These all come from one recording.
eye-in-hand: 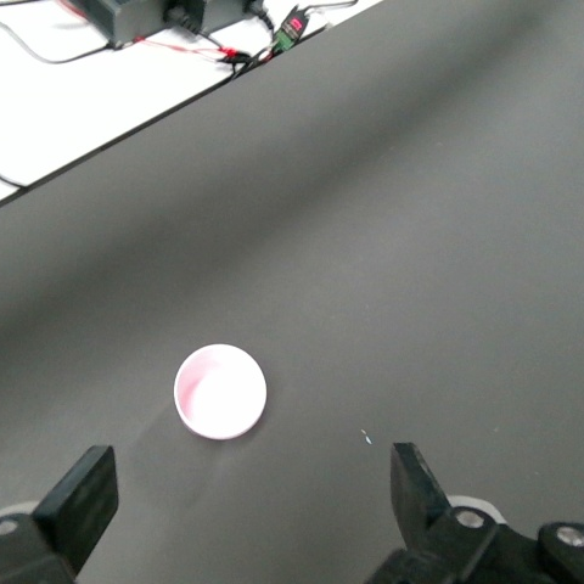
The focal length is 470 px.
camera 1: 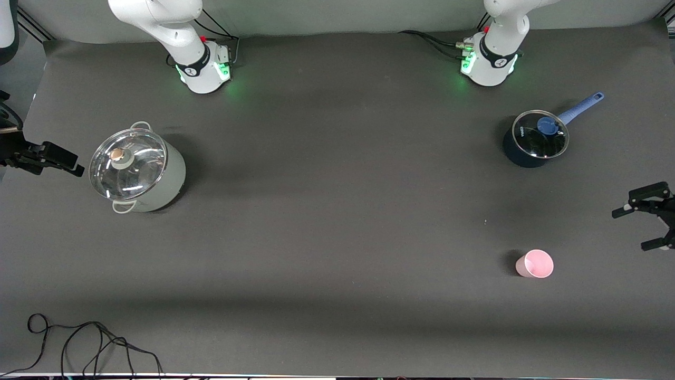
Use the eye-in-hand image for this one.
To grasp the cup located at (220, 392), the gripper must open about 0.088 m.
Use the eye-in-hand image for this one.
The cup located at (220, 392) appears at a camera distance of 0.459 m.
